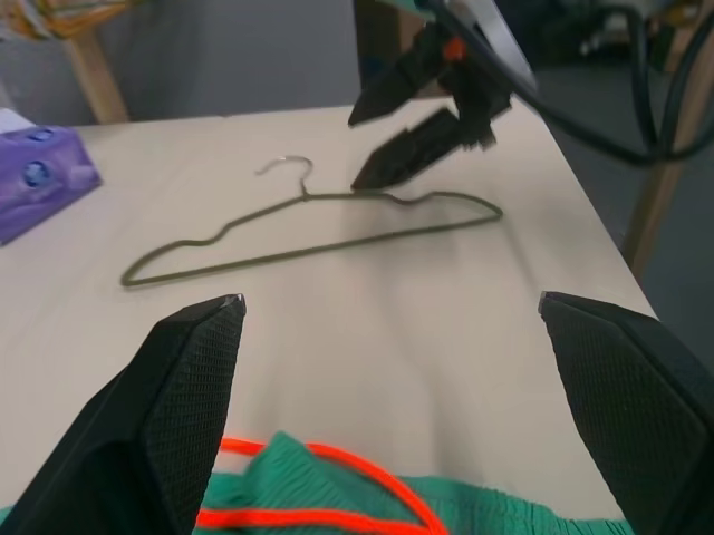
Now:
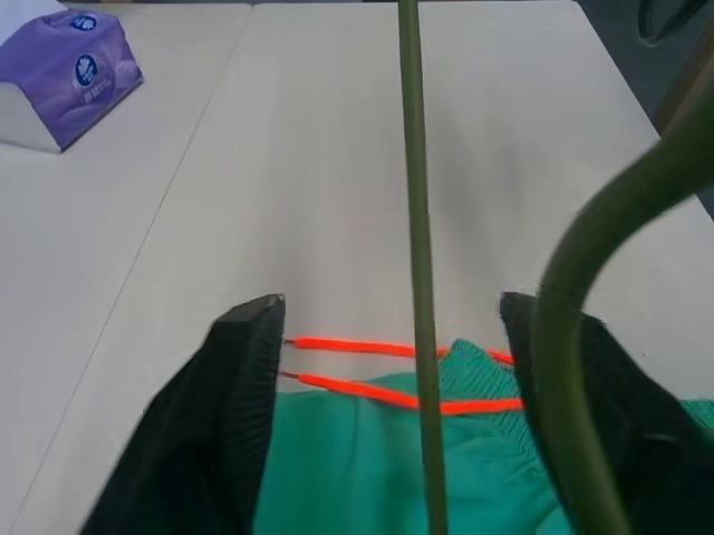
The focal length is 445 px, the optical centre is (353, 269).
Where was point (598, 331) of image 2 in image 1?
on the gripper
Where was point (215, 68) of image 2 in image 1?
[170, 170]
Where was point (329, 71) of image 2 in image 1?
[270, 166]
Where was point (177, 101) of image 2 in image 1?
[124, 199]
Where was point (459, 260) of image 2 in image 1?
[331, 343]
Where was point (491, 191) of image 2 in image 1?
[391, 269]
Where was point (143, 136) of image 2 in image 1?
[79, 230]
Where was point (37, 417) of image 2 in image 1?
out of view
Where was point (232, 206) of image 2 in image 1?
[126, 292]
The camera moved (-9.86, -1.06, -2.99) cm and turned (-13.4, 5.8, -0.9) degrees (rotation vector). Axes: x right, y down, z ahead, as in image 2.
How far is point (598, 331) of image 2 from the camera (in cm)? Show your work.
In image 1: it moves with the camera, so can't triangulate
Depth by eye ≈ 7.7 cm
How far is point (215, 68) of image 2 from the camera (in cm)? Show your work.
In image 1: (170, 170)
Lens distortion: small
Without the rotation = (170, 170) rotated by (13.4, -5.8, 0.9) degrees = (98, 40)
Disparity in x = 98 - 215 = -117 px
Pixels from centre = 98 - 353 = -255 px
Depth = (focal length · move right - pixels from centre · move ahead) / disparity = (445 · (-9.86) - (-255) · (-2.99)) / (-117) = (-4387.7 - 762.45) / (-117) = -5150.15 / (-117) = 44.0 cm
